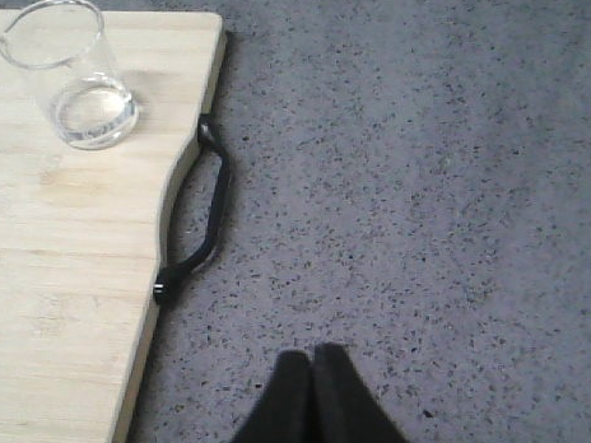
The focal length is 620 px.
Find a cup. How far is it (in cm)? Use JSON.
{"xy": [103, 117], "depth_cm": 32.3}
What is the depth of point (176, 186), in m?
0.325
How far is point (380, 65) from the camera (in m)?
0.376
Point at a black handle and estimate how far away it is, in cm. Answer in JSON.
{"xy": [172, 276], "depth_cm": 28.7}
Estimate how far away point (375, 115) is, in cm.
35.3
